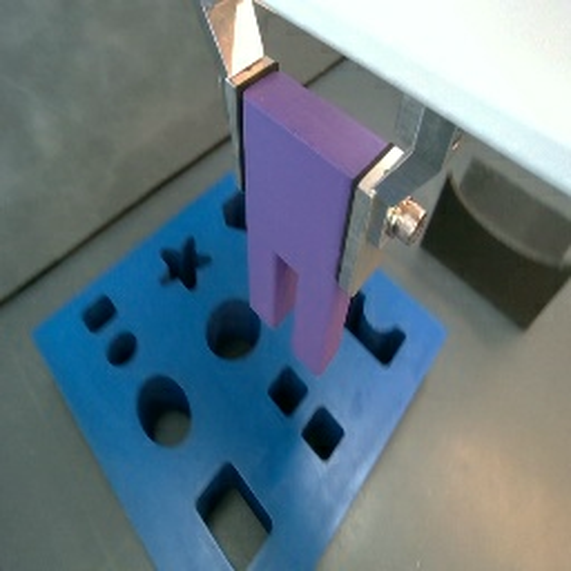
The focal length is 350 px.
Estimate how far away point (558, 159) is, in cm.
6.1
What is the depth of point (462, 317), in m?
0.338
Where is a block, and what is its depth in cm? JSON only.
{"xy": [306, 159], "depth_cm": 12.4}
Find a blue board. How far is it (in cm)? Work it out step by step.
Location: (170, 331)
Opposite edges: (75, 298), (362, 479)
Apparent size = √((362 − 75)² + (479 − 298)²) = 339 px
Real size ≈ 23.4 cm
Distance = focal length × real size / apparent size = 350 × 23.4 / 339 = 24.2 cm
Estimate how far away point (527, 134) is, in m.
0.062
